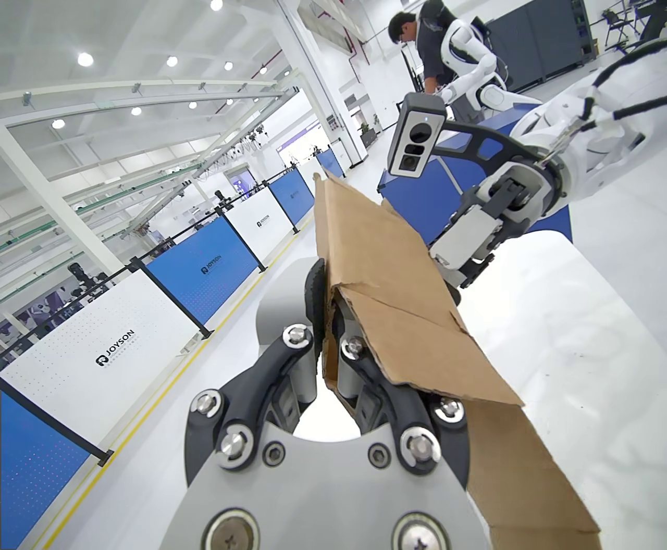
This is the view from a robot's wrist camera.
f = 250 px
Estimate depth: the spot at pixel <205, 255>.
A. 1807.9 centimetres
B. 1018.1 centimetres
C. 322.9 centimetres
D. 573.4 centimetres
C.
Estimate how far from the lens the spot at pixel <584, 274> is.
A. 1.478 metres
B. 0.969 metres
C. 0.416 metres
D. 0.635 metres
C.
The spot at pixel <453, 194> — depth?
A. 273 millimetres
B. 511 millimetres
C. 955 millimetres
C.
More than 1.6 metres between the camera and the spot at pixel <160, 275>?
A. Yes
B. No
A.
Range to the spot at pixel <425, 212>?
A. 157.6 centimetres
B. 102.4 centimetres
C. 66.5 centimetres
B.
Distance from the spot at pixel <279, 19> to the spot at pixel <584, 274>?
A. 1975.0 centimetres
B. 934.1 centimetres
B.
